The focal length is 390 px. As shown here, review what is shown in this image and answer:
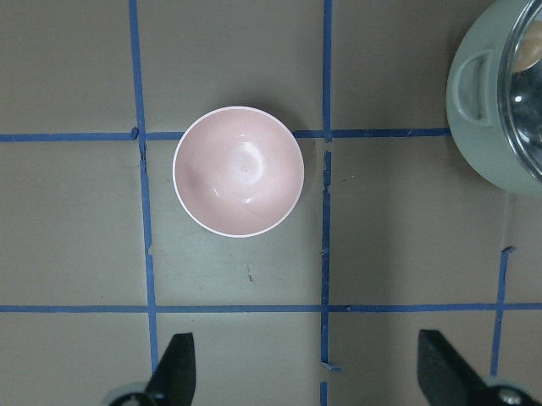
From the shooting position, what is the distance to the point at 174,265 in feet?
1.754

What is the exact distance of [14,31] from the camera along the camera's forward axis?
0.485 m

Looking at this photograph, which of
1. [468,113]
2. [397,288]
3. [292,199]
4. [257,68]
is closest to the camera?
[468,113]

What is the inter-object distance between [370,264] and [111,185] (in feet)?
1.185

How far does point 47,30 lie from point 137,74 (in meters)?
0.122

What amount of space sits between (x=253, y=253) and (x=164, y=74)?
0.846ft

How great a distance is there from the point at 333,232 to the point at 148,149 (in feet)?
0.870

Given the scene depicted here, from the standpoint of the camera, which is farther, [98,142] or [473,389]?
[98,142]

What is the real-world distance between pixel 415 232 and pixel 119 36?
453 mm

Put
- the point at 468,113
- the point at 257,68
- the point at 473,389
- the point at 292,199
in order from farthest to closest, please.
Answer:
the point at 257,68 > the point at 292,199 > the point at 468,113 > the point at 473,389

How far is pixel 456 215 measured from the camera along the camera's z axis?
51.6 cm

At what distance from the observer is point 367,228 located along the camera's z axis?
522 mm

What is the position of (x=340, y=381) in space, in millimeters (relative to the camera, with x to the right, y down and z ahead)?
(95, 258, 561)

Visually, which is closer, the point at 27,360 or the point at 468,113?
the point at 468,113

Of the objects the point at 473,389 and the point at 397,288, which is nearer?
the point at 473,389

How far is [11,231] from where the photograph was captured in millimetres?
529

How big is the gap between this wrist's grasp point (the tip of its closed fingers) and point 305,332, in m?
0.409

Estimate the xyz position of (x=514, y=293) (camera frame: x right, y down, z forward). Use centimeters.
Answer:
(32.7, 12.6, 53.3)

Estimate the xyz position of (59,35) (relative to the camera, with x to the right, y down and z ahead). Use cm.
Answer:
(-26.7, -20.7, 48.5)

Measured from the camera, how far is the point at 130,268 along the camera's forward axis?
53.6cm

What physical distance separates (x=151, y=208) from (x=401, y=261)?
34.3cm

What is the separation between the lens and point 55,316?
1.804ft

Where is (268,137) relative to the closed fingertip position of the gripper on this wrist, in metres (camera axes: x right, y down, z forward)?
(-0.019, -0.137, 0.316)

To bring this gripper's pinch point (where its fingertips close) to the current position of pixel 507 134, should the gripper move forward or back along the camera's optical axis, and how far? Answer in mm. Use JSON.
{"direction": "forward", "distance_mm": 215}

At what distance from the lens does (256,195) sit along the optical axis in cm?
50.6

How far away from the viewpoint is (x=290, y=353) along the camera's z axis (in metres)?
0.554

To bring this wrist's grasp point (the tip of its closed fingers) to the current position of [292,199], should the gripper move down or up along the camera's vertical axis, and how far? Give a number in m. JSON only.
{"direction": "up", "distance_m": 0.062}
